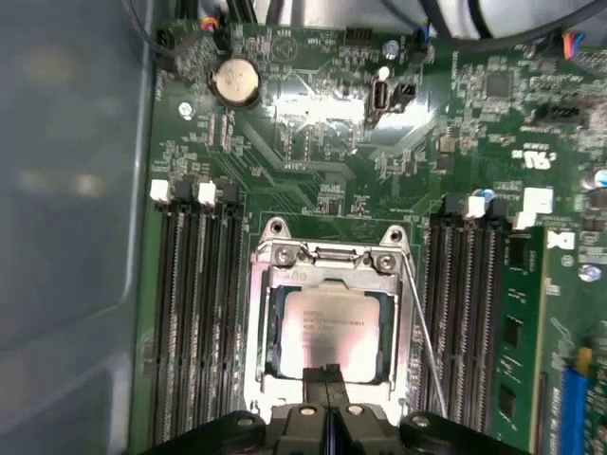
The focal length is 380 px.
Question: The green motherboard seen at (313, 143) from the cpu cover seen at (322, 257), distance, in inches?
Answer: 2.1

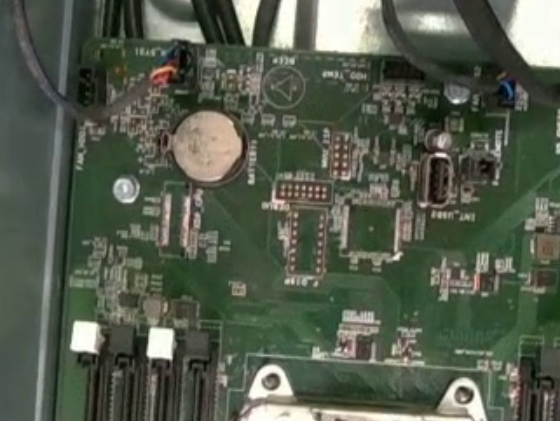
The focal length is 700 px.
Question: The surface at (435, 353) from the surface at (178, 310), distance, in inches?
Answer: 3.0

